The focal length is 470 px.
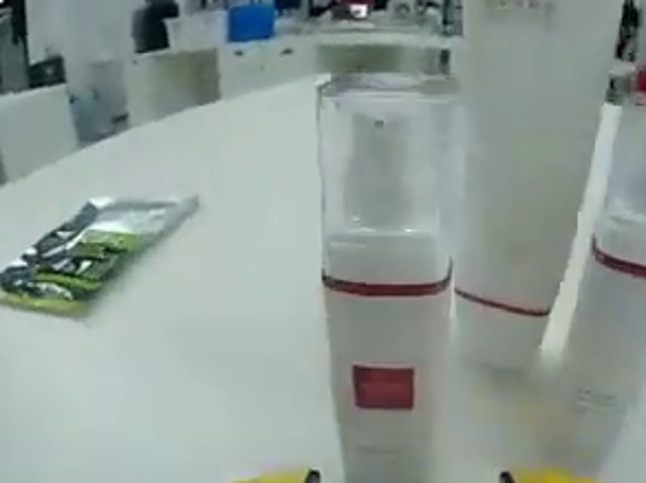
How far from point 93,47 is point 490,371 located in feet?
16.353

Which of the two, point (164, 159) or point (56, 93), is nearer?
point (164, 159)

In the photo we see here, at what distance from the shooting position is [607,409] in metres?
0.115

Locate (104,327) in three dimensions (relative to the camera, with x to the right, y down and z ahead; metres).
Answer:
(-0.122, 0.044, 0.234)

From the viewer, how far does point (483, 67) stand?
0.138 m

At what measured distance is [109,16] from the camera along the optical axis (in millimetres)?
4076

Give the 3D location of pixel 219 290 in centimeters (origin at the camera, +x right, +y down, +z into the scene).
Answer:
(-5.9, 2.7, 26.0)

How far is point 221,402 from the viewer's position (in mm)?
183

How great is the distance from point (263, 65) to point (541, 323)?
289.9 cm

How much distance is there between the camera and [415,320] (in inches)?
3.97

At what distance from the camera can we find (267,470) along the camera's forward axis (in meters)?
0.151

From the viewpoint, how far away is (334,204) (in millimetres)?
97

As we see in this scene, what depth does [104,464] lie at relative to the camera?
154 mm

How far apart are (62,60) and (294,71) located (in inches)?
110.89

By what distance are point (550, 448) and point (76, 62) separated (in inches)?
194.92

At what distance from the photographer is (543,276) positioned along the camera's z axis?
15.2cm

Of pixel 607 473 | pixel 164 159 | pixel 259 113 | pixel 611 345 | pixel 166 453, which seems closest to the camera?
pixel 611 345

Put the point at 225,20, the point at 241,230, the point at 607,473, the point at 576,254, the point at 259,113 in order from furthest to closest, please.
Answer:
the point at 225,20
the point at 259,113
the point at 241,230
the point at 576,254
the point at 607,473

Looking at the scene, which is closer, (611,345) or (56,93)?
(611,345)

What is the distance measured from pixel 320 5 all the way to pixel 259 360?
5.920m

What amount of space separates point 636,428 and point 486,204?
10.9cm

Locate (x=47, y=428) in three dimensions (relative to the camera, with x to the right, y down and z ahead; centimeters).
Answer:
(-12.7, 7.8, 16.9)

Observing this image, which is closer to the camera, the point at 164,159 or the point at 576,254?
the point at 576,254
